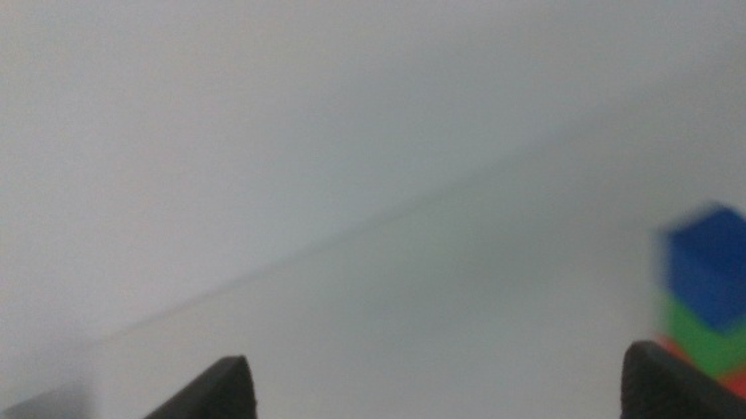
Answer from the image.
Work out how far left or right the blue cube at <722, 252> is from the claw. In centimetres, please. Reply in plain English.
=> In the left-right direction, the blue cube at <722, 252> is displaced from the claw by 16.9 cm to the right.
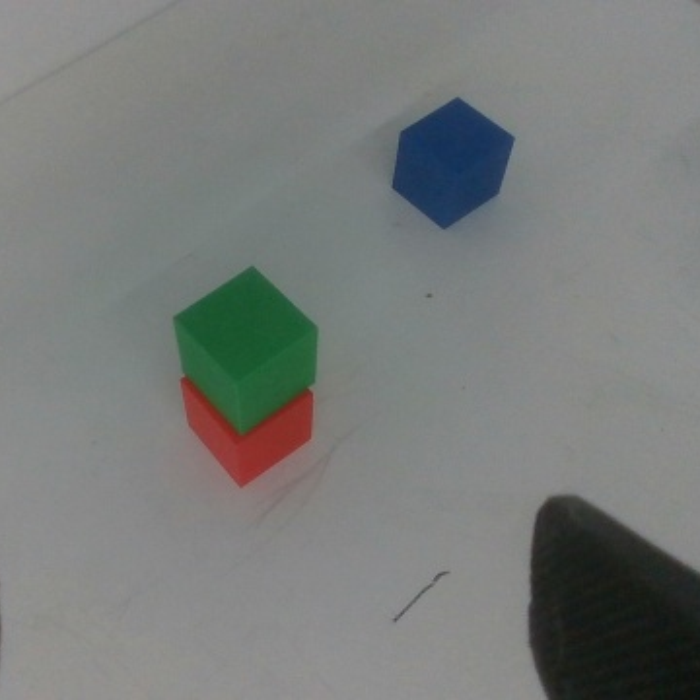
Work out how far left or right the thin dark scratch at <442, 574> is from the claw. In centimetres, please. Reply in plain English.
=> In the left-right direction, the thin dark scratch at <442, 574> is displaced from the claw by 9.9 cm to the right.
